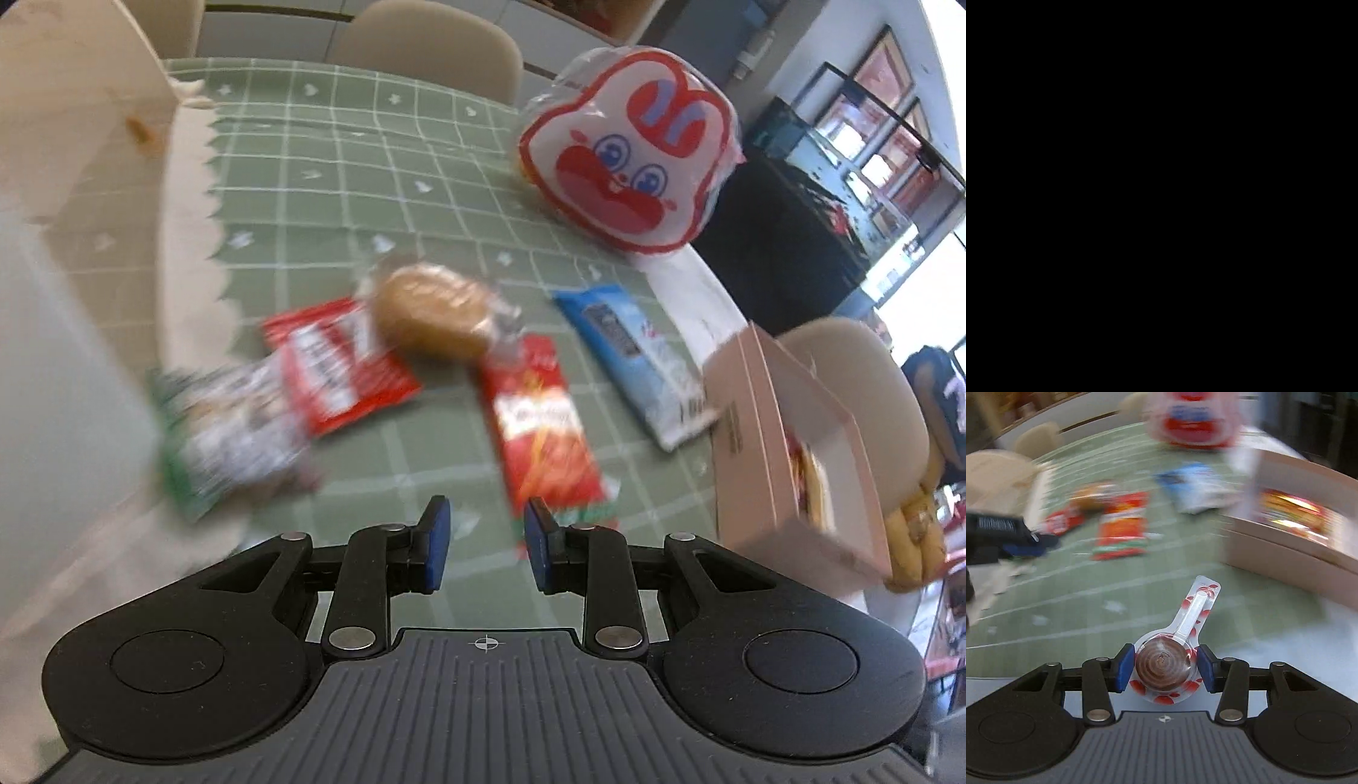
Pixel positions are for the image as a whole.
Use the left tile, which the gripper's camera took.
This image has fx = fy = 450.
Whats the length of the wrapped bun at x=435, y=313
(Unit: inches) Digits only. 3.5
